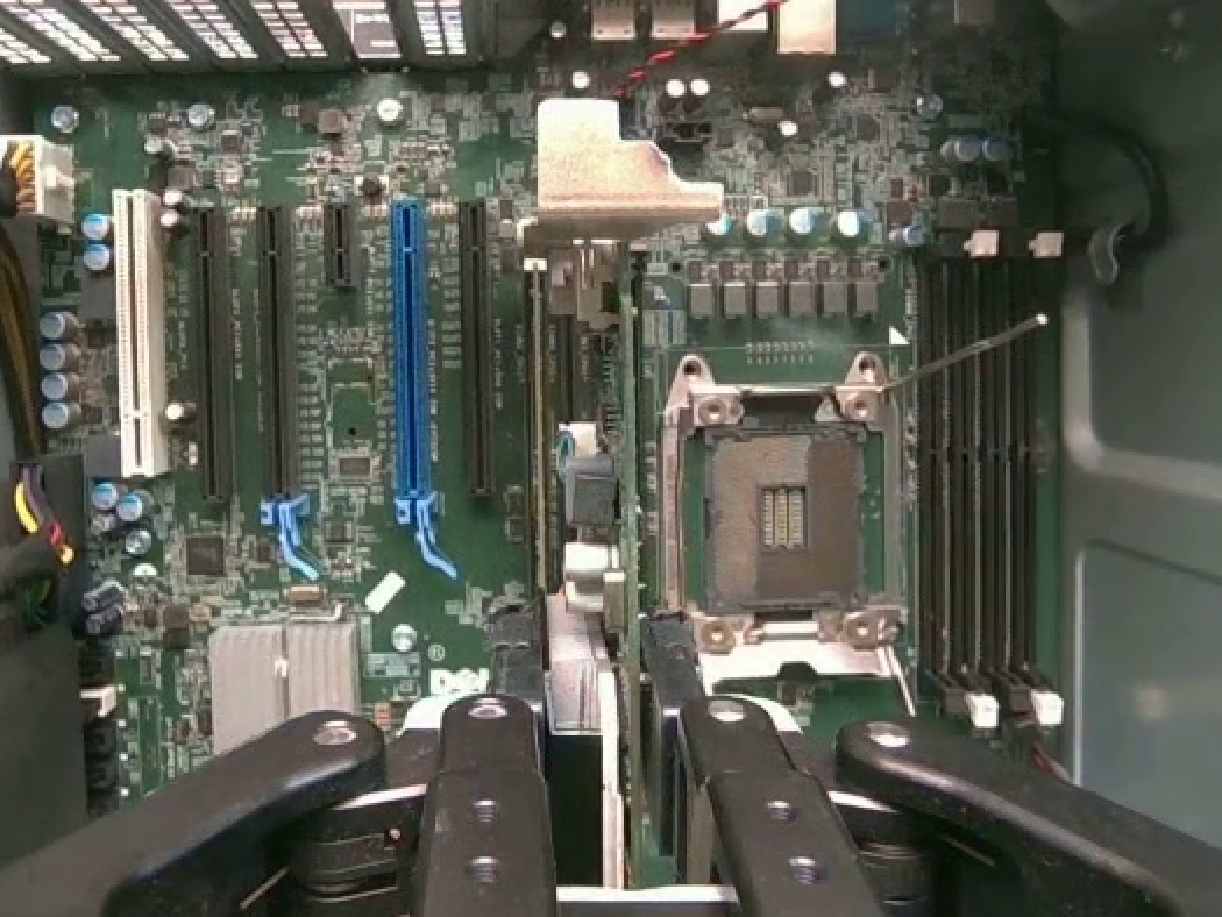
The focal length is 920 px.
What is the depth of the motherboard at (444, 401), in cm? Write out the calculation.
Real size ≈ 31.9 cm
Endpoints: (51, 436), (1055, 348)
Size in the image = sqrt((1055 - 51)^2 + (436 - 348)^2) = 1008 px
Depth = focal length * real size / size in the image = 920 * 31.9 / 1008 = 29.1 cm
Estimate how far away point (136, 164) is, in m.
0.283
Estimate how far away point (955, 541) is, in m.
0.290
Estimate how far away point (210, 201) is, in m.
0.284
